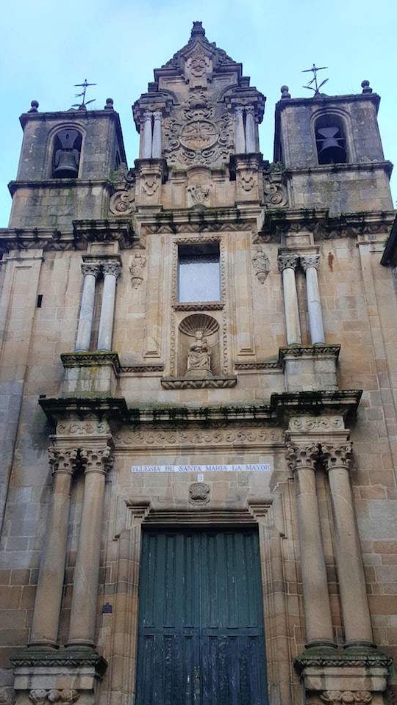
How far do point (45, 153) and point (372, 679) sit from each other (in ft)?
47.3

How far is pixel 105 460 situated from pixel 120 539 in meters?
1.46

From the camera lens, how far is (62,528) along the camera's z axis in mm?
12290

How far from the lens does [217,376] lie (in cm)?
1440

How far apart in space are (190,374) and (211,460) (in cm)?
204

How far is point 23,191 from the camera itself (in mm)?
17388

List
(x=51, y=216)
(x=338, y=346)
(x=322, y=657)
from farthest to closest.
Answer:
(x=51, y=216), (x=338, y=346), (x=322, y=657)

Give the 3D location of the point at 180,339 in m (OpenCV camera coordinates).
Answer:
(-0.39, -0.28, 15.28)

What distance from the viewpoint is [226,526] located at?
12842 mm

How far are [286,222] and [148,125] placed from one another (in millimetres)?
5008

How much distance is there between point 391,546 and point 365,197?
328 inches

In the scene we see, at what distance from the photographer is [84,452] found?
12993 millimetres

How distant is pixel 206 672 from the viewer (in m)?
11.6

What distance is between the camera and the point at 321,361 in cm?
1387

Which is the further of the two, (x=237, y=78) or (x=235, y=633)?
(x=237, y=78)

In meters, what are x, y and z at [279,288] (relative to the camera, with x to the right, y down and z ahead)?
(1.80, -1.40, 15.60)

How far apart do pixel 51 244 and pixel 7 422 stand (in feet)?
15.3

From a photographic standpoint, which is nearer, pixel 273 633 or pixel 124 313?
pixel 273 633

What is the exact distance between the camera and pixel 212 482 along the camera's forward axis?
13104 millimetres

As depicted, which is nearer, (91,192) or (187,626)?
(187,626)

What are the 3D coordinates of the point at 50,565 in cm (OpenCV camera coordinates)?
(-254, 366, 1190)

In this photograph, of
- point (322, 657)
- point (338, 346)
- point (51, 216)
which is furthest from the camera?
point (51, 216)

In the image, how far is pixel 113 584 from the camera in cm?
1215
